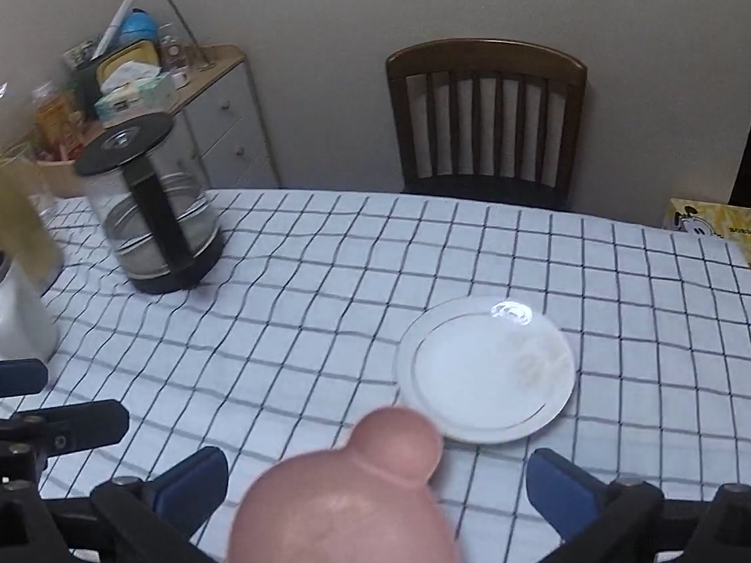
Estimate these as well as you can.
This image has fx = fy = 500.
the plate_width ... 16.1 cm.
depth to the pink dish ... 35.6 cm.
the plate z-depth ... 43.3 cm.
distance from the plate seen at [487, 369] to the pink dish seen at [346, 523] ... 18.1 cm.
